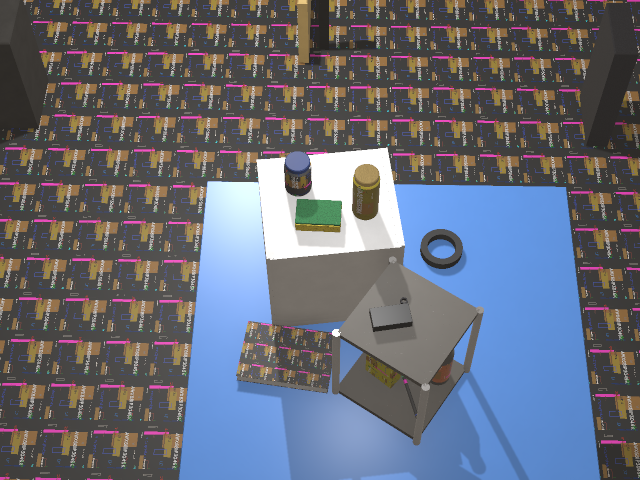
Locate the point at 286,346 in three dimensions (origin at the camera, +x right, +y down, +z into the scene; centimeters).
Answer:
(-8.5, 26.9, 283.8)

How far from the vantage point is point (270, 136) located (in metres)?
4.129

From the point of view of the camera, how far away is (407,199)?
10.216ft

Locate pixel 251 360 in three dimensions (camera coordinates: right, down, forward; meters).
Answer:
(-0.172, 0.302, 2.817)

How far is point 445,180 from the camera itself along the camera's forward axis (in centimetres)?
401.6

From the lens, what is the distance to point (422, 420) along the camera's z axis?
2597 millimetres

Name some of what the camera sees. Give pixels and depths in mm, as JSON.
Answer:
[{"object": "jar", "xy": [297, 174], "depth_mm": 2640}, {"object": "sponge", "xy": [318, 215], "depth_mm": 2643}]

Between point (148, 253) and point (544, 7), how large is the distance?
1.877 metres

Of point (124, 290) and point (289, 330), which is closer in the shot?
point (289, 330)

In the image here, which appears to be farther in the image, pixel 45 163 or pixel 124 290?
pixel 45 163

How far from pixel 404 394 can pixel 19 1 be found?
205.5cm

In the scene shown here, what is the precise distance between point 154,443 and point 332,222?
120.8 cm

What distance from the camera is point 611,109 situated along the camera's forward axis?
391.7 cm

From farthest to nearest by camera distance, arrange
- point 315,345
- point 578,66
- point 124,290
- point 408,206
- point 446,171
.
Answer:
point 578,66, point 446,171, point 124,290, point 408,206, point 315,345

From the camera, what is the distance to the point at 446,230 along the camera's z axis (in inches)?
119.23

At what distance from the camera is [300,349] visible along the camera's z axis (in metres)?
2.833

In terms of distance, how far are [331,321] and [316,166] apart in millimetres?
416

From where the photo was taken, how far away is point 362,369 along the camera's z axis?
9.235 feet
